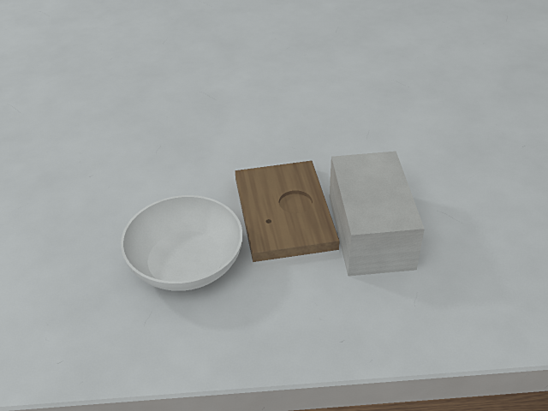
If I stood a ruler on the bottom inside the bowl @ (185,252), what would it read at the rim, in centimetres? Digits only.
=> 2.3
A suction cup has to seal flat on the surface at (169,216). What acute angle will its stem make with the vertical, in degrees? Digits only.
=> 55
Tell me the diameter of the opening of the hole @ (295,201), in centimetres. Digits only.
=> 2.7
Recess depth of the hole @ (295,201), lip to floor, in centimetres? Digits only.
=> 0.4
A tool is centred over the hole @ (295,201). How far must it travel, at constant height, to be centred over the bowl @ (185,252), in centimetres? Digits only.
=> 9.8
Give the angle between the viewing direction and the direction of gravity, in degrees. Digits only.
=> 46
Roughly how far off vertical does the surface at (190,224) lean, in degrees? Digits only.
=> 47
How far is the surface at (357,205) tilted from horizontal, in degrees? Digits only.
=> 0
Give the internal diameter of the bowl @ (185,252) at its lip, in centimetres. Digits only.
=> 8.4
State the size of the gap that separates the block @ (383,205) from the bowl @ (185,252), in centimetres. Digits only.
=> 7.3
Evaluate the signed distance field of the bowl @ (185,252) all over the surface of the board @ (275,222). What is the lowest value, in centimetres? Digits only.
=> 1.0
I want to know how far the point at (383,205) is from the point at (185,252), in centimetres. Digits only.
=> 15.0
